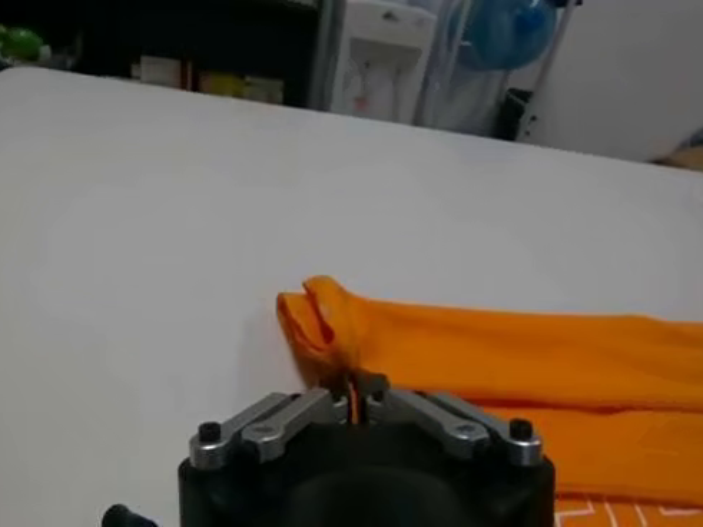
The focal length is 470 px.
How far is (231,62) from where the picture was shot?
176.0 centimetres

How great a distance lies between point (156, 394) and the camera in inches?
8.11

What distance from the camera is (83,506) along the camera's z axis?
161mm

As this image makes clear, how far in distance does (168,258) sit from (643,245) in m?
0.428

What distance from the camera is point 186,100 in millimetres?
549

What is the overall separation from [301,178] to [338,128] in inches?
6.80

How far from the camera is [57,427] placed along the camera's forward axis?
183 millimetres

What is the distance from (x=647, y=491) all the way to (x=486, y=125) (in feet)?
6.567

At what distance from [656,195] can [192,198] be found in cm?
55.3

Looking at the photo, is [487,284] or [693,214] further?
[693,214]

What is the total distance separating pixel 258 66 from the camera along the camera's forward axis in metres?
1.779

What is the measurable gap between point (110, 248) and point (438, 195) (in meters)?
0.299

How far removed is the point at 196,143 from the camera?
1.474 feet

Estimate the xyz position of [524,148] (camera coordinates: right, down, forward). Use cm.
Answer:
(23.7, -15.8, 66.1)

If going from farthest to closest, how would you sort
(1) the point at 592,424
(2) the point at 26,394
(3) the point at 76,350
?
(1) the point at 592,424 → (3) the point at 76,350 → (2) the point at 26,394

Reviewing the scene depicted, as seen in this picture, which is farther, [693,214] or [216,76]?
[216,76]

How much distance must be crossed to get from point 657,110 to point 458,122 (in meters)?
0.897

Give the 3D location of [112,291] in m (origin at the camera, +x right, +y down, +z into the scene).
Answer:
(-0.134, 0.016, 0.255)

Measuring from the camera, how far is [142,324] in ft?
0.784

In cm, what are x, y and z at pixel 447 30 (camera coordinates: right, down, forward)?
(34.1, -83.3, 170.4)

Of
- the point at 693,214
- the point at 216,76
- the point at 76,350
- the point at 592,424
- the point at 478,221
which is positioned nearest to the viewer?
the point at 76,350

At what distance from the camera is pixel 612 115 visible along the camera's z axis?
2.123 meters

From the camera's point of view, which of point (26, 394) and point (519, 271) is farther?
point (519, 271)
